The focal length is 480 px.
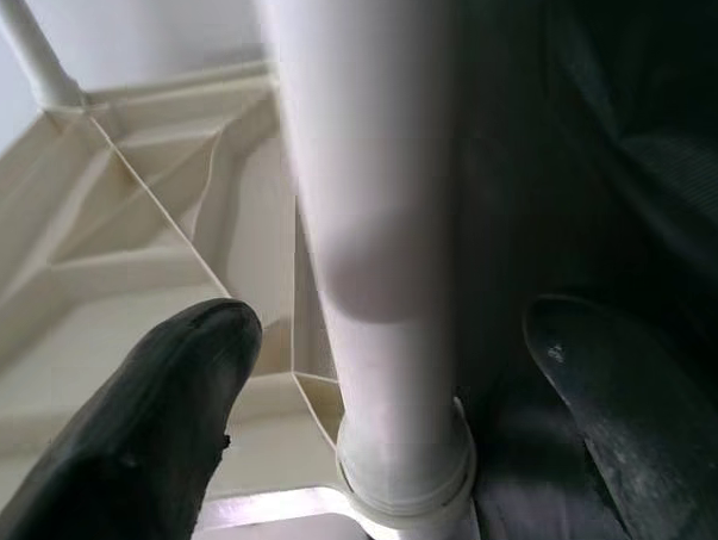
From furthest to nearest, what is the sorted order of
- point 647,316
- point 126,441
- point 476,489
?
point 476,489 > point 647,316 > point 126,441

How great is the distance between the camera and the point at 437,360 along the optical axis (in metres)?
0.084

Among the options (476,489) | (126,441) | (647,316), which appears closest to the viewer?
(126,441)

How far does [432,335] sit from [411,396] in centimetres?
1.8

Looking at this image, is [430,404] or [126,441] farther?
[430,404]

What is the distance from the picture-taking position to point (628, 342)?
77 mm

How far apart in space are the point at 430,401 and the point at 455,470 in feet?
0.096

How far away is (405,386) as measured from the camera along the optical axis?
0.089 meters

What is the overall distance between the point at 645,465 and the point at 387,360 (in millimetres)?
40

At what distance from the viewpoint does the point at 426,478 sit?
0.114m

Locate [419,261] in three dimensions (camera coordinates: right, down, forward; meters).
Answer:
(0.009, -0.001, 0.067)

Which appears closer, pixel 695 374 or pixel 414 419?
pixel 695 374

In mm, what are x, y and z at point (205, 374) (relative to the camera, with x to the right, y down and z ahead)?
(-25, 17, 78)

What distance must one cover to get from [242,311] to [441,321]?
40 millimetres

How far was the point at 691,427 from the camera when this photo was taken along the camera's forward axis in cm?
6.2

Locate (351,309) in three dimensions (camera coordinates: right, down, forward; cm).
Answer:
(-0.1, 0.6, 7.4)

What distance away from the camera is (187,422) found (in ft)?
0.236

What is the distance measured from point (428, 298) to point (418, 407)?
0.102 ft

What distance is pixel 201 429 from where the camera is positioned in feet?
0.254

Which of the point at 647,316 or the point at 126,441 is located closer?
the point at 126,441

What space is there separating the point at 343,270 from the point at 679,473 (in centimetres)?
5.1

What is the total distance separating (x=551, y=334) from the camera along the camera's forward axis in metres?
0.086

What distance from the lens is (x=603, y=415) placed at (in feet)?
0.248
